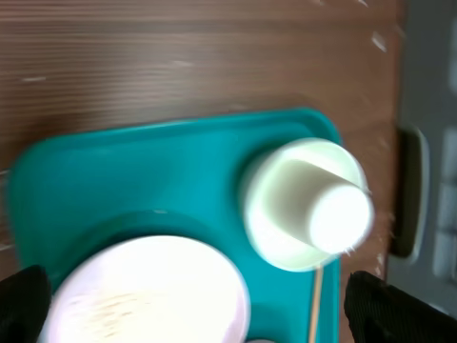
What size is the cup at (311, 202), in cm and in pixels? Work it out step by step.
Real span ≈ 9.9 cm
Edge pixels: (244, 223), (365, 186)
Span in pixels = sqrt((365 - 244)^2 + (223 - 186)^2) = 127 px
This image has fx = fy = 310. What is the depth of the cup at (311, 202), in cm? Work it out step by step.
Depth = focal length * real span / span in pixels = 310 * 9.9 / 127 = 24.2 cm
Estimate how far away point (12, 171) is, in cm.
23.5
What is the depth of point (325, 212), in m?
0.230
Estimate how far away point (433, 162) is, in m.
0.312
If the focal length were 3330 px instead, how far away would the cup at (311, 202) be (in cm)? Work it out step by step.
Depth = focal length * real span / span in pixels = 3330 * 9.9 / 127 = 259.6 cm
